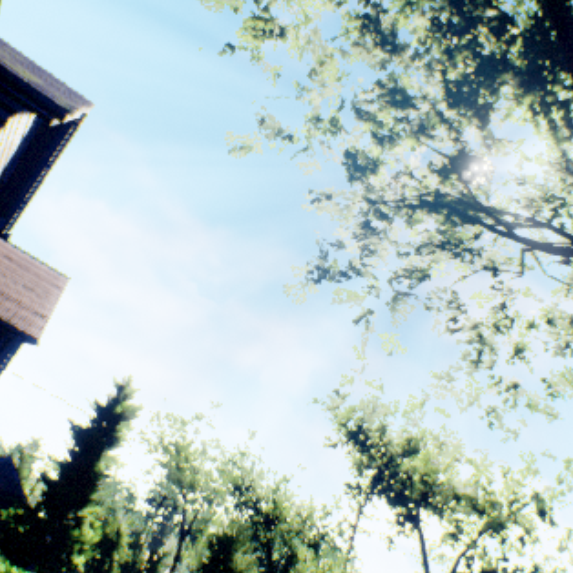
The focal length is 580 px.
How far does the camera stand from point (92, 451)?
40.6 meters

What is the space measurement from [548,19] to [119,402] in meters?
38.9

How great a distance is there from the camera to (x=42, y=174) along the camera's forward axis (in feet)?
38.8

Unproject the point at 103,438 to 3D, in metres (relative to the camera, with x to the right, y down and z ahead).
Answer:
(-12.75, 10.32, 40.77)

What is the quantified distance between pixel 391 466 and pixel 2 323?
1203 inches

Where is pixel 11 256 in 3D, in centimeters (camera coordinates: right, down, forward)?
(-1163, -137, 2425)

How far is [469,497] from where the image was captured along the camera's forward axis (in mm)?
38800

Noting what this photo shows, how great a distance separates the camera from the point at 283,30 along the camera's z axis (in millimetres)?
14537

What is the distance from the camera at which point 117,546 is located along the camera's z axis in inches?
1690

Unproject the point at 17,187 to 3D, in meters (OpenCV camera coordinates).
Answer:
(-5.70, -2.14, 12.03)

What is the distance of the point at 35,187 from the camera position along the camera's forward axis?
12060mm

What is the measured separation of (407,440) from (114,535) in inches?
872

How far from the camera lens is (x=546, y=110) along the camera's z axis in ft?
38.8

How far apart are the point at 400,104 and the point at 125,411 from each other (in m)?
35.3

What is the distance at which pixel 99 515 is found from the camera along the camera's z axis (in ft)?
162

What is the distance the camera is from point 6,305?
20426 millimetres
